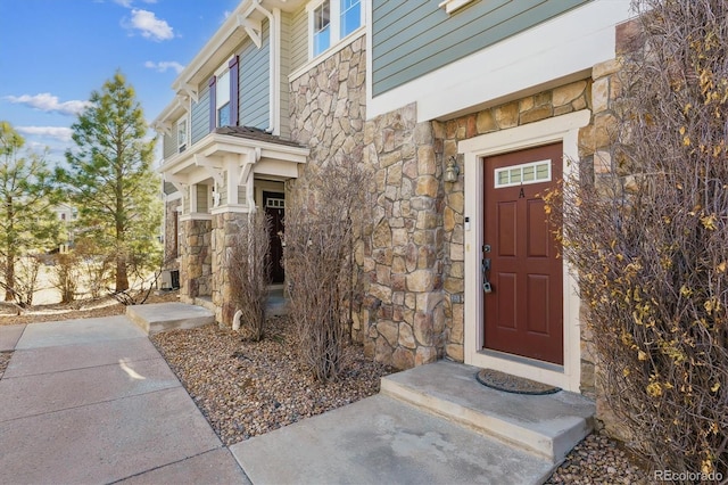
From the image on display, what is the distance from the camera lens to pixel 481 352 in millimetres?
4027

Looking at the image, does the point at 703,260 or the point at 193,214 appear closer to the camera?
the point at 703,260

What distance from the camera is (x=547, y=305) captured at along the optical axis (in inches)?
141

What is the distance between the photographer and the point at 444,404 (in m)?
3.15

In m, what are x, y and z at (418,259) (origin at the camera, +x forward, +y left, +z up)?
(4.21, -0.58, -0.18)

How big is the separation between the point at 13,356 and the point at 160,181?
8502mm

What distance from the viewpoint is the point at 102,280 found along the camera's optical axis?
378 inches

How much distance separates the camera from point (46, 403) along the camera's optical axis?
357 centimetres

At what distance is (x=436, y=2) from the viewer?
402 centimetres

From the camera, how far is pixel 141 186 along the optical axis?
1132cm

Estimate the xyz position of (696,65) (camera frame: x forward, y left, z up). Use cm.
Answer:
(191, -162, 86)

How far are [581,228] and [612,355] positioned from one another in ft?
2.33

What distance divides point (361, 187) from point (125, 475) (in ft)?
11.4

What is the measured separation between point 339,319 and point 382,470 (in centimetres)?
176

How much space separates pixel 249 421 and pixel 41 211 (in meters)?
10.4

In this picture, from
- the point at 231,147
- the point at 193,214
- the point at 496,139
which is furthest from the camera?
the point at 193,214

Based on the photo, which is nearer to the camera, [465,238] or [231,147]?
[465,238]

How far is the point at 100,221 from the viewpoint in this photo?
1073cm

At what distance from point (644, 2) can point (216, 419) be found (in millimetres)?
4237

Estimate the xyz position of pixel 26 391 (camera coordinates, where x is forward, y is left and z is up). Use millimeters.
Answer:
(3855, 3321, -1462)

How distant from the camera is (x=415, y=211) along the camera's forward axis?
168 inches

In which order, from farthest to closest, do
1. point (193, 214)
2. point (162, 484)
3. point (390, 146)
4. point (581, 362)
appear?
point (193, 214), point (390, 146), point (581, 362), point (162, 484)
